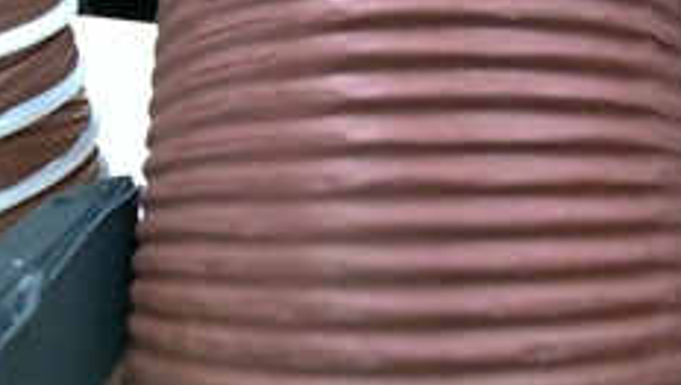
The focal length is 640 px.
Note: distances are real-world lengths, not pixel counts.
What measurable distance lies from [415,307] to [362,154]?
0.048ft

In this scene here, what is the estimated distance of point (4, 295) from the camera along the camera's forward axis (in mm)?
66

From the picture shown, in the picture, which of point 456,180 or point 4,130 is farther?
point 4,130

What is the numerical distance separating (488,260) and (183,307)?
0.107 feet

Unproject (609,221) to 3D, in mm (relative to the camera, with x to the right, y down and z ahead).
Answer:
(26, 3, 60)

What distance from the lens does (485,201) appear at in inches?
2.27

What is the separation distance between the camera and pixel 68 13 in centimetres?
13.8

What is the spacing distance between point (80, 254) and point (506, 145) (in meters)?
0.051

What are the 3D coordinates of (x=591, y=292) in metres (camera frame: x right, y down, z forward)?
(0.023, 0.009, 0.059)

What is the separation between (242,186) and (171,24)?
0.025 metres

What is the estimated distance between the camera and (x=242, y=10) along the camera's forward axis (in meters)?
0.066

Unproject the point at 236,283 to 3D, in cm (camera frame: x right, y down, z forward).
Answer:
(-1.0, 0.9, 6.4)

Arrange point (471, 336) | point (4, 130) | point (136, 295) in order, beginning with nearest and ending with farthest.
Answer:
point (471, 336) → point (136, 295) → point (4, 130)

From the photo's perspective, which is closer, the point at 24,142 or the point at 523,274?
the point at 523,274

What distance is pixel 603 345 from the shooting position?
5.8 centimetres

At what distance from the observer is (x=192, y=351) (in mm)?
67

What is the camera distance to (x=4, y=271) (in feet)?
0.230

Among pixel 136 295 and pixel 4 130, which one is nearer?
pixel 136 295

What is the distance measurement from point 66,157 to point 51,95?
15mm

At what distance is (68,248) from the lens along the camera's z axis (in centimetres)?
7.6

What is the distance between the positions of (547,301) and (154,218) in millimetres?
45

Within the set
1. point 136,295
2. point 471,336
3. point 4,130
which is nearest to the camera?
point 471,336

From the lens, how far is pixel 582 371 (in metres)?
0.058
